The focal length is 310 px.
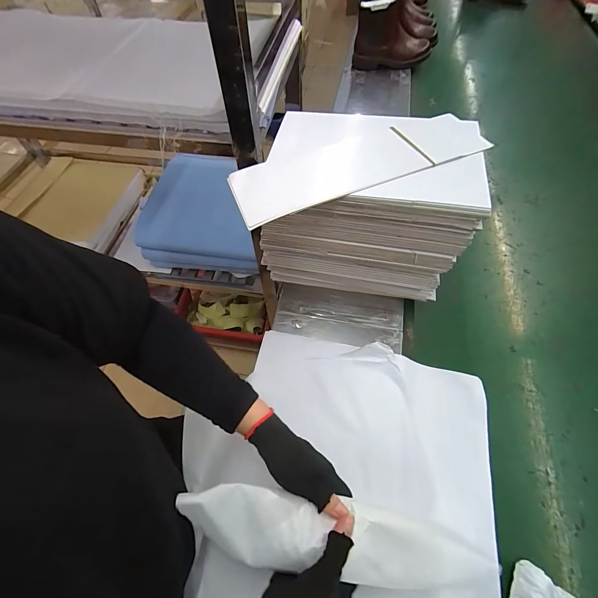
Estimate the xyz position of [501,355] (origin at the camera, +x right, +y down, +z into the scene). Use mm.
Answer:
(364, 102, 552)

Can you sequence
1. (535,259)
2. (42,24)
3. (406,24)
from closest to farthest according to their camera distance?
(535,259) < (42,24) < (406,24)

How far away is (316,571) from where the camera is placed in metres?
0.309

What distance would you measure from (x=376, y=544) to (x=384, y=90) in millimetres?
1241

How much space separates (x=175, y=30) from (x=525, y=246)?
90.9cm

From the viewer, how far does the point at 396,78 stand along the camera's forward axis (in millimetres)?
1033

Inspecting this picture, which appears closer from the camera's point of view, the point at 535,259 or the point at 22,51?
the point at 535,259

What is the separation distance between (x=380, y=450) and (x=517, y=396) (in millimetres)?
256

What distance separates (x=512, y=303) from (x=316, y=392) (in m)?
0.433

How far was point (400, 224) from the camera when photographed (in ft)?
1.378

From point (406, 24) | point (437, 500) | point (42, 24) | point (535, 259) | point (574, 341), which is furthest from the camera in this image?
point (406, 24)

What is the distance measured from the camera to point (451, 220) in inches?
15.65

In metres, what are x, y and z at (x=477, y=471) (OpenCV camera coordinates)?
(0.266, 0.257, 0.458)

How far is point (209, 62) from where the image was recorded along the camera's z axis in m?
0.678

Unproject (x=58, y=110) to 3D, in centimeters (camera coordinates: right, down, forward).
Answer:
(-42.1, -33.0, 53.9)

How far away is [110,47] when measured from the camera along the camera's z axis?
74.1 centimetres

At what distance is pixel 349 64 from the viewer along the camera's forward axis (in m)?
1.090

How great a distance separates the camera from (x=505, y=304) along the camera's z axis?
23.74 inches

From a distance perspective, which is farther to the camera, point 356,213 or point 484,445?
point 484,445

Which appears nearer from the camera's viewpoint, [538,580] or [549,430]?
[538,580]

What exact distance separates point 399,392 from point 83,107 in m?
0.716

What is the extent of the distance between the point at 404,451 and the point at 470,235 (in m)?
0.331

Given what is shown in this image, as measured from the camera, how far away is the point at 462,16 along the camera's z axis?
1.606m
